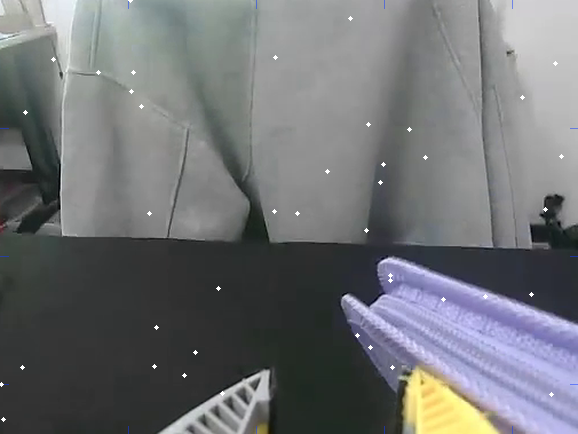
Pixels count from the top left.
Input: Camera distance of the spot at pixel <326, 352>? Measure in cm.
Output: 38.3 cm
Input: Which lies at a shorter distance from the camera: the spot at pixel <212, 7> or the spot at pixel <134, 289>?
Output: The spot at pixel <134, 289>
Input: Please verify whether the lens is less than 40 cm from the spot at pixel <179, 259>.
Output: Nope
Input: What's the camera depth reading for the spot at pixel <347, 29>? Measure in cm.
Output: 56.6 cm
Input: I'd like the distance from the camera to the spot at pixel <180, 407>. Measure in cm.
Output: 35.5 cm
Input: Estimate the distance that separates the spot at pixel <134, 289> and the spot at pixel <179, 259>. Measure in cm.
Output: 5.2 cm
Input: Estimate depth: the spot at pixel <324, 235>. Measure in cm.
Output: 66.7 cm
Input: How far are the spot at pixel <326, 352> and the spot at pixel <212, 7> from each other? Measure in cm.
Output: 39.2 cm
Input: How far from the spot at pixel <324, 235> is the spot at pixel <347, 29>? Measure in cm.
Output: 24.7 cm
